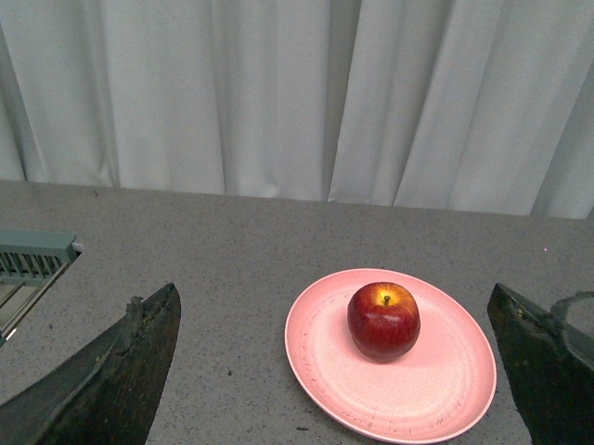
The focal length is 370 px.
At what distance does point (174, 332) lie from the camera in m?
0.10

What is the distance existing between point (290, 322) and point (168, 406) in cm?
15.1

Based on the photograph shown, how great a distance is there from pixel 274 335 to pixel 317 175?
339 mm

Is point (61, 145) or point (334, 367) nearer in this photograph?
point (334, 367)

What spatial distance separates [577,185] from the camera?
68.8 centimetres

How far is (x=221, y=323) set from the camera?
0.45 metres

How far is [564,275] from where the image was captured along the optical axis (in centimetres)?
57.2

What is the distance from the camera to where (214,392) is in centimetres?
37.4

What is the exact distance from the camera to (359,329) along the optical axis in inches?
15.17

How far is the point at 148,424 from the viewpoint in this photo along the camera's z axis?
0.08 metres

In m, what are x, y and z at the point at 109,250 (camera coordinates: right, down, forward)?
(-0.284, 0.034, 0.562)

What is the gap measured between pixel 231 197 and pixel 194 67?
23.8 centimetres

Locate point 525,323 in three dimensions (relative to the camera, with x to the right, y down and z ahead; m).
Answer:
(0.052, 0.022, 0.084)

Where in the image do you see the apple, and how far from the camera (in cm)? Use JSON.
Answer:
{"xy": [383, 321], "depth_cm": 37.3}

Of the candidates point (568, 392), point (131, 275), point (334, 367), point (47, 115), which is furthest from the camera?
point (47, 115)

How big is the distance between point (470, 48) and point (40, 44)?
0.67m

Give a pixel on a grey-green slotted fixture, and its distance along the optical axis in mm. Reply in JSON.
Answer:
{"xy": [33, 260], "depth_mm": 577}

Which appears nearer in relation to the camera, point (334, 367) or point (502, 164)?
point (334, 367)

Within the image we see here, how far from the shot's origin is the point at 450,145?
63.5cm
